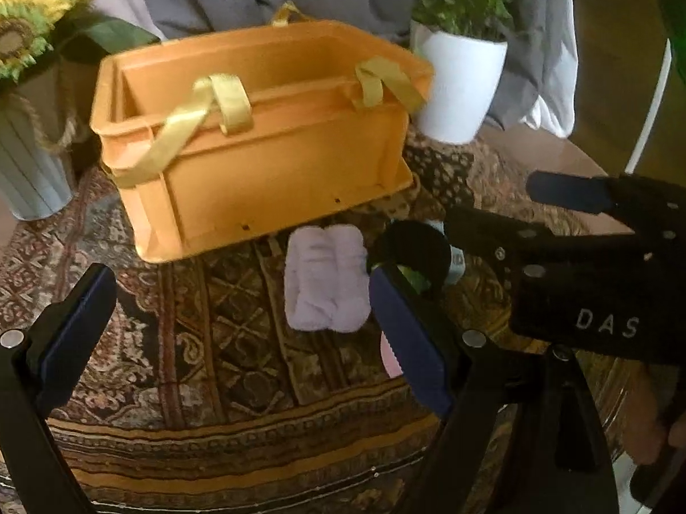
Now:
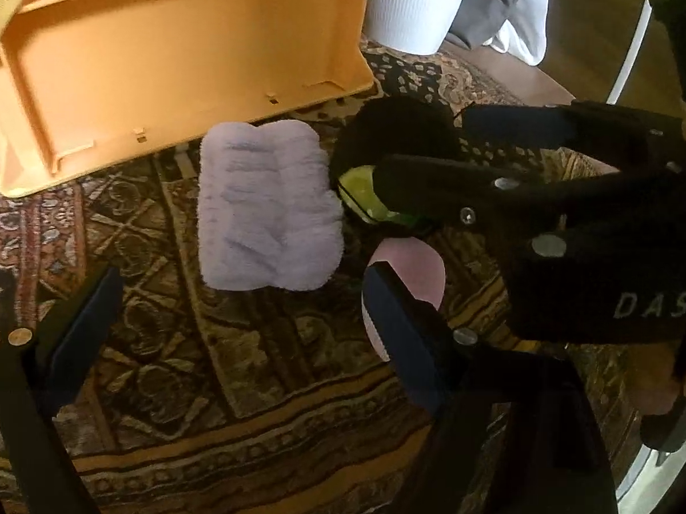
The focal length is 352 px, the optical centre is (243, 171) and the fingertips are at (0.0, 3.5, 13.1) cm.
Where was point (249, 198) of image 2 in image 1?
[317, 277]
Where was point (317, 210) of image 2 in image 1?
[358, 285]
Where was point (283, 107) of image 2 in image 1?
[344, 205]
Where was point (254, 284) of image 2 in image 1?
[317, 327]
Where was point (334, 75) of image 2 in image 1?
[381, 179]
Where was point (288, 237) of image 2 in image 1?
[339, 301]
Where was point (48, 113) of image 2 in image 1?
[183, 210]
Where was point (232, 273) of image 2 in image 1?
[305, 320]
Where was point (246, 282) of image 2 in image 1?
[312, 326]
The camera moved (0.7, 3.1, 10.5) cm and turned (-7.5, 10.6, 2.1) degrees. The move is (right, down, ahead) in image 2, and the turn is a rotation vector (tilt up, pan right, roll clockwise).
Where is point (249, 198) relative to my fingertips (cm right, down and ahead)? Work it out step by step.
Same point in image 1: (317, 277)
Lens distortion: too large to triangulate
Depth by eye ~ 13.7 cm
Right of the camera = (x - centre x) * depth / focal length = (249 - 243) * 13.7 / 352 = 0.2 cm
Down from the camera = (y - centre y) * depth / focal length = (198 - 171) * 13.7 / 352 = 1.1 cm
From the fingertips = (right, down, depth) - fingertips = (0.2, 1.1, 13.7) - (0.0, 3.5, 13.1) = (0.2, -2.4, 0.6) cm
Would closing now pinch that exact spot? no
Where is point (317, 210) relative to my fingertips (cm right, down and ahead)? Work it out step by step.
Same point in image 1: (358, 285)
Lens distortion: too large to triangulate
Depth by eye ~ 13.9 cm
Right of the camera = (x - centre x) * depth / focal length = (317 - 243) * 13.9 / 352 = 2.9 cm
Down from the camera = (y - centre y) * depth / focal length = (210 - 171) * 13.9 / 352 = 1.5 cm
From the fingertips = (right, down, depth) - fingertips = (2.9, 1.5, 13.9) - (0.0, 3.5, 13.1) = (2.9, -2.0, 0.8) cm
Would closing now pinch that exact spot? maybe
